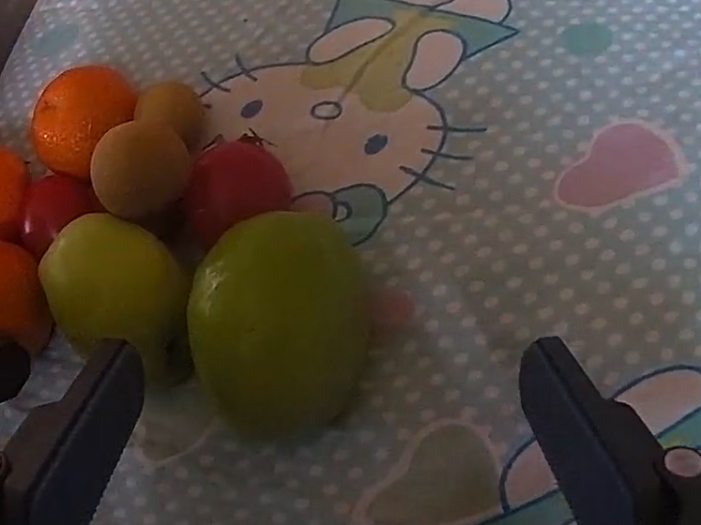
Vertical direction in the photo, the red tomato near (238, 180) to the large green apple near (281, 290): down.
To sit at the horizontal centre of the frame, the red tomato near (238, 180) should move right.
